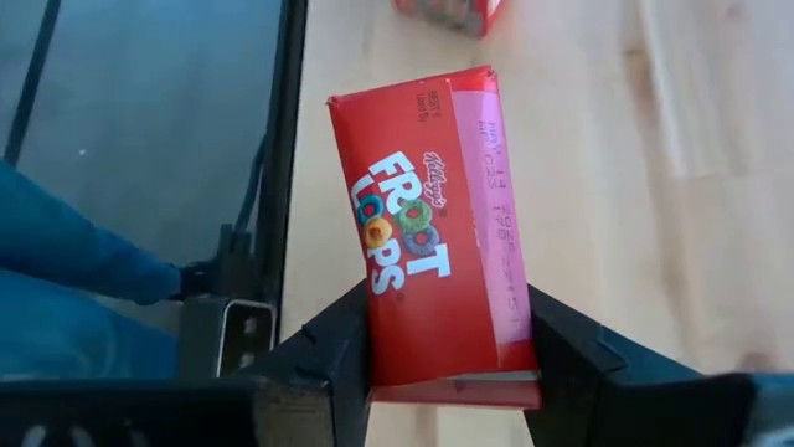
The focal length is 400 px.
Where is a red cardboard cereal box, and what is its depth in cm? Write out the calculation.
Location: (433, 224)
Edges: (411, 81), (458, 403)
Apparent span = sqrt((458 - 411)**2 + (403 - 81)**2) = 325 px
True span ~ 7.0 cm
Distance = focal length * true span / apparent span = 400 * 7.0 / 325 = 8.6 cm
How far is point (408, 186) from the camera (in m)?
0.085
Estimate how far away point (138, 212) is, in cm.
120.0
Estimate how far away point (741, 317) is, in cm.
20.0
